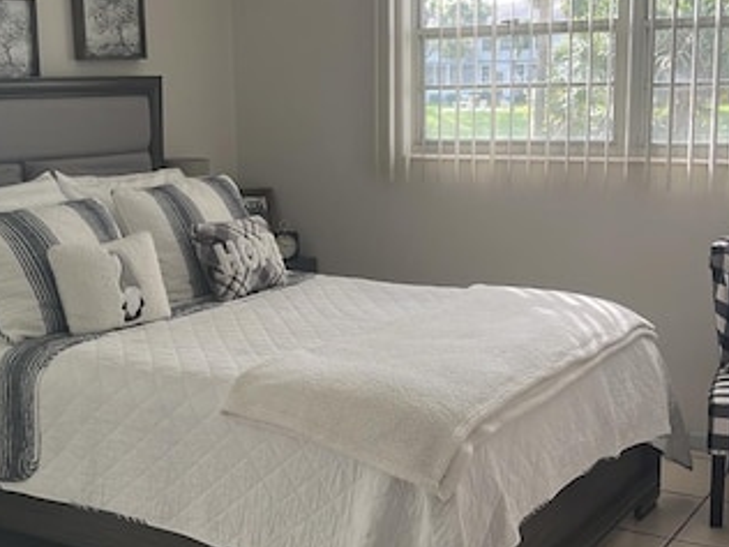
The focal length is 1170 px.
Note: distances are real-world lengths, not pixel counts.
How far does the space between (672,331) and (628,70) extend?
3.31ft

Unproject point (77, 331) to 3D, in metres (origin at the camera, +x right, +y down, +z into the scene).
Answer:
(-0.84, 0.17, 3.38)

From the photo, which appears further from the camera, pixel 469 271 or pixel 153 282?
pixel 469 271

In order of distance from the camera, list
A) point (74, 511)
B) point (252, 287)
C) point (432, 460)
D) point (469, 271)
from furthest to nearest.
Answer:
point (469, 271)
point (252, 287)
point (74, 511)
point (432, 460)

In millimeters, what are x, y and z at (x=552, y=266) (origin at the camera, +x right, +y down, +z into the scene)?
(757, -28, 4759)

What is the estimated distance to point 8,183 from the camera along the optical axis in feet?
13.4

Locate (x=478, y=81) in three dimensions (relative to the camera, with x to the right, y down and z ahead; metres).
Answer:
(0.46, -0.78, 4.79)

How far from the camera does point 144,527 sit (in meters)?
3.05

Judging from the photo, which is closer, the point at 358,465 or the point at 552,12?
the point at 358,465

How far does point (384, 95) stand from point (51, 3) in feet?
4.62

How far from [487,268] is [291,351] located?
1.91 m

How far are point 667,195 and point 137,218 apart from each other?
199 cm

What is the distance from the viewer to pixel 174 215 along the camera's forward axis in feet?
13.1

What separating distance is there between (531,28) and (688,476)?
1.81 meters

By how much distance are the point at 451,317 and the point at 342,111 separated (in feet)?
6.06

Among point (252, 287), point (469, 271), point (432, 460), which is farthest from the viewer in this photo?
point (469, 271)

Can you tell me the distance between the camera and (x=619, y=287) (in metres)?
4.63

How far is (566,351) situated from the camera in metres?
3.22

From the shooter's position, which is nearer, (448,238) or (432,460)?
(432,460)

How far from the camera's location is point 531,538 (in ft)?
10.1

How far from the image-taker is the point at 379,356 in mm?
3004

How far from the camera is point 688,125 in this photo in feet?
14.5

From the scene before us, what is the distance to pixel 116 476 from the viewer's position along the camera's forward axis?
303 cm
